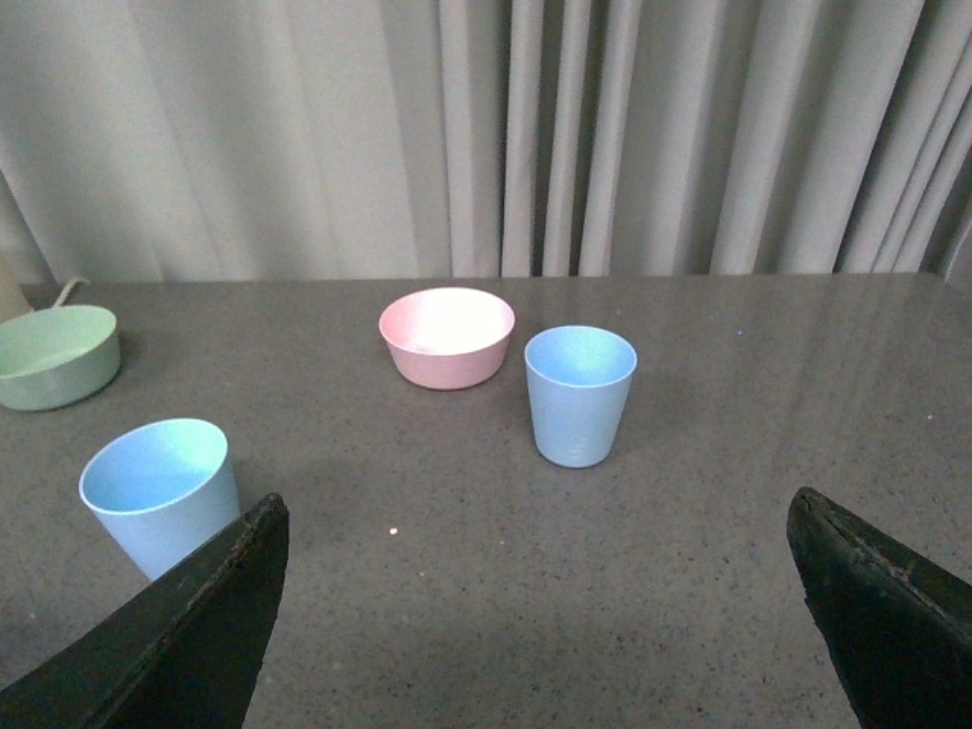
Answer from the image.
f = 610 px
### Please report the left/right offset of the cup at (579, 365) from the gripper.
right: 61 mm

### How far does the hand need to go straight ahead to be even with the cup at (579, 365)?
around 321 mm

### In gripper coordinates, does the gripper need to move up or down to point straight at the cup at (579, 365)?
down

